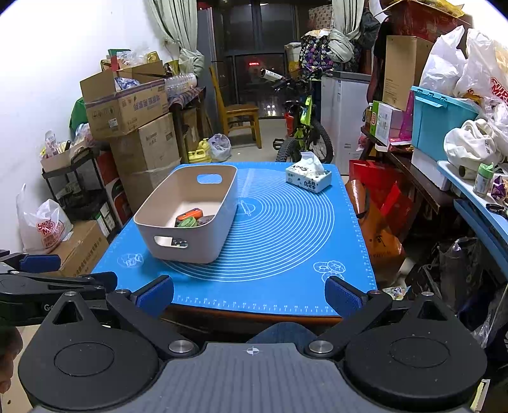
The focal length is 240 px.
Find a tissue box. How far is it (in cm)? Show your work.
Position in the image: (309, 179)
Edge pixels: (298, 186), (321, 163)
Size in pixels = √((321 - 298)² + (186 - 163)²) = 33 px
Physical size ≈ 10.8 cm
Depth = focal length · physical size / size in pixels = 240 · 10.8 / 33 = 78.5 cm
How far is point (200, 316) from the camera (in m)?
0.450
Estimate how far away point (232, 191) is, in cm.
59.9
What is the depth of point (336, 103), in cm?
156.1
